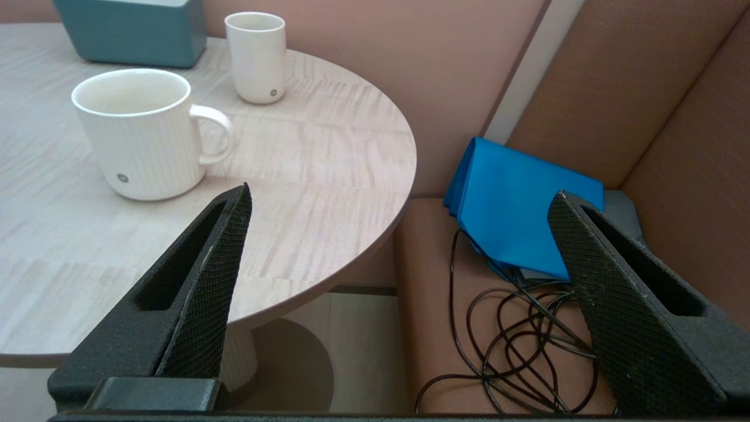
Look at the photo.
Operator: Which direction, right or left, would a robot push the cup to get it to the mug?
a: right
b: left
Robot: b
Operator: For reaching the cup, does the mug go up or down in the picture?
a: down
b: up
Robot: b
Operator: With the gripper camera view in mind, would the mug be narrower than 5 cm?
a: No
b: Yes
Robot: a
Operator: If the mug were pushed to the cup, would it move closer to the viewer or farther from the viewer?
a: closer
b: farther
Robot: b
